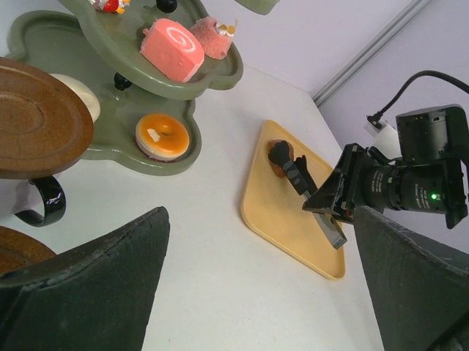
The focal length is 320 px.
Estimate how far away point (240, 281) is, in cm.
39.9
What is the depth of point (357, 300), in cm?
53.4
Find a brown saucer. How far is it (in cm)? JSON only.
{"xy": [22, 121], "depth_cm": 23.2}
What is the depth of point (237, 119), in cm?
62.1
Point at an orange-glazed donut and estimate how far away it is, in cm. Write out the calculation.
Location: (163, 137)
Endpoints: (142, 118), (180, 156)
Span in pixels = √((180 - 142)² + (156 - 118)²) = 54 px
True span ≈ 7.0 cm
Depth = focal length × true span / span in pixels = 320 × 7.0 / 54 = 41.5 cm
